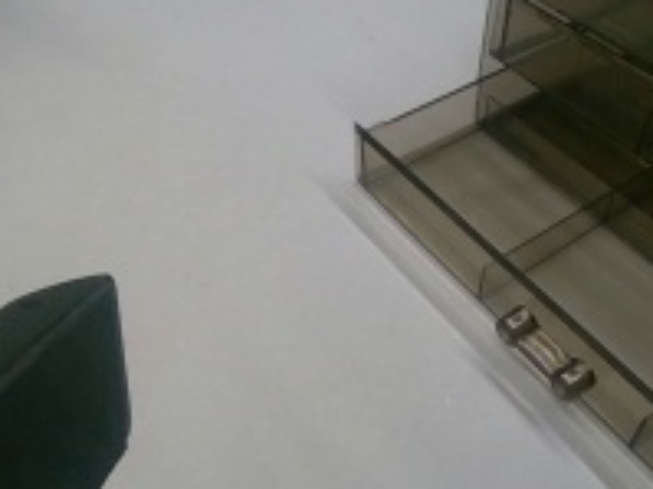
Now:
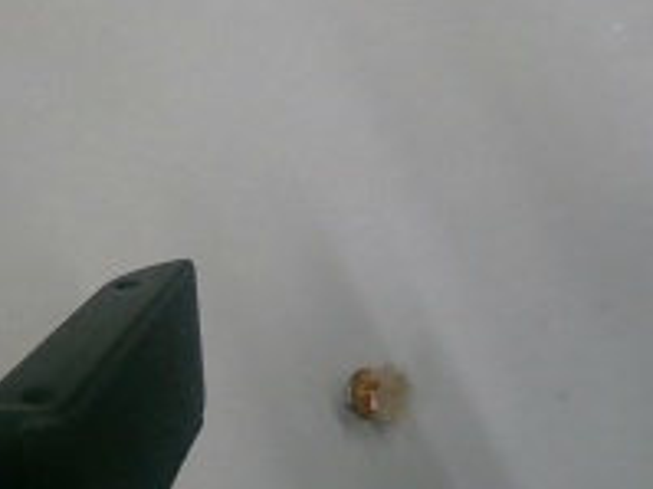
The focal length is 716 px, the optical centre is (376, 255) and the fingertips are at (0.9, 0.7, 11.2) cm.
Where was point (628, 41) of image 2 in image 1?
[458, 410]
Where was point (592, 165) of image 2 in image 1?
out of view
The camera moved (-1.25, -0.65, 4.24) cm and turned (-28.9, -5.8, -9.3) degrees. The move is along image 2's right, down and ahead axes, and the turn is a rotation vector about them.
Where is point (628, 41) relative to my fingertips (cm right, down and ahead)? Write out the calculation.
Match in image 1: (458, 410)
Lens distortion: small
With the camera's turn undone = (458, 410) rotated by (28.9, 5.8, 9.3) degrees = (539, 59)
Shift in x = 539 − 628 = -89 px
Pixels from centre = 539 − 376 = 163 px
Depth = (focal length × move right − pixels from centre × move ahead) / shift = (716 × (-1.25) − 163 × 4.24) / (-89) = (-895 − 691.12) / (-89) = -1586.12 / (-89) = 17.8 cm
Right of the camera = (x − centre x) × depth / focal length = (628 − 376) × 17.8 / 716 = 6.3 cm
Down from the camera = (y − centre y) × depth / focal length = (41 − 255) × 17.8 / 716 = -5.3 cm
Offset = (right, down, depth) − fingertips = (6.3, -5.3, 17.8) − (0.9, 0.7, 11.2) = (5.4, -6.0, 6.6) cm
If I closed now, would that point be between the fingertips? no
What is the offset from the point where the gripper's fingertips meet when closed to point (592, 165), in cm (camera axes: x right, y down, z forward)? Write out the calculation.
Match in image 1: out of view, so can't triangulate
Depth ≈ 16.8 cm
Right of the camera = (x − centre x) × depth / focal length = (592 − 376) × 16.8 / 716 = 5.1 cm
Down from the camera = (y − centre y) × depth / focal length = (165 − 255) × 16.8 / 716 = -2.1 cm
Offset = (right, down, depth) − fingertips = (5.1, -2.1, 16.8) − (0.9, 0.7, 11.2) = (4.2, -2.8, 5.6) cm
If I closed now, would that point be between the fingertips? no
